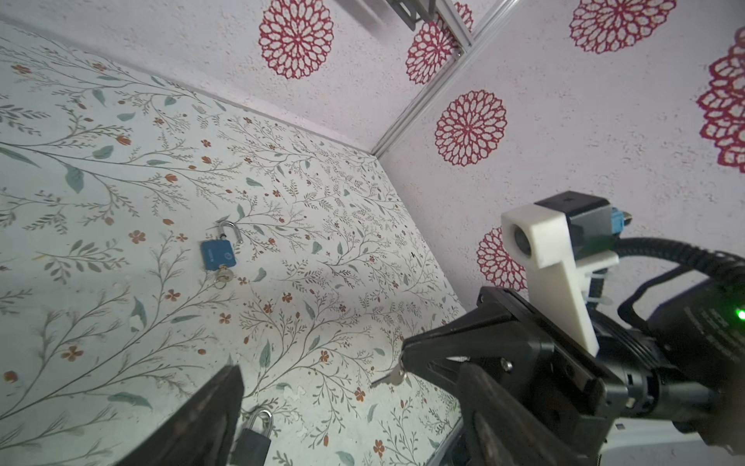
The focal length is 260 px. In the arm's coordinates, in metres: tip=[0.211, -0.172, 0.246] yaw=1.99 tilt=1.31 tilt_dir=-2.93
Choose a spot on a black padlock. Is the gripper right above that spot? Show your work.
Black padlock: at (251, 442)
Where the gripper would land: (177, 457)
Offset right in the image ≈ 0.060 m
Offset up in the image ≈ 0.014 m
Image right, in the arm's axes = (cos(yaw), sin(yaw)) = (cos(1.99), sin(1.99)) = (-0.407, 0.913)
Image up, in the arm's axes = (-sin(yaw), cos(yaw)) = (-0.913, -0.407)
Move = offset right × image right + offset up × image up = 0.060 × (-0.407, 0.913) + 0.014 × (-0.913, -0.407) = (-0.037, 0.049) m
Target = tip + move = (0.211, -0.172) + (-0.037, 0.049) = (0.174, -0.123) m
Length of the move = √((-0.037)² + 0.049²) = 0.061 m
Lined up (within 0.02 m)? 0.061 ≥ 0.02, so no
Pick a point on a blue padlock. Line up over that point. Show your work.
Blue padlock: at (217, 254)
Where the gripper would land: (177, 457)
Offset right in the image ≈ -0.036 m, ignoring height (the point only appears right of the landing spot because of the viewpoint)
Offset up in the image ≈ 0.194 m
Image right, in the arm's axes = (cos(yaw), sin(yaw)) = (cos(1.99), sin(1.99)) = (-0.407, 0.913)
Image up, in the arm's axes = (-sin(yaw), cos(yaw)) = (-0.913, -0.407)
Move = offset right × image right + offset up × image up = -0.036 × (-0.407, 0.913) + 0.194 × (-0.913, -0.407) = (-0.162, -0.112) m
Target = tip + move = (0.211, -0.172) + (-0.162, -0.112) = (0.049, -0.284) m
Length of the move = √((-0.162)² + (-0.112)²) = 0.197 m
Lined up before moving (within 0.02 m)? 0.197 ≥ 0.02, so no
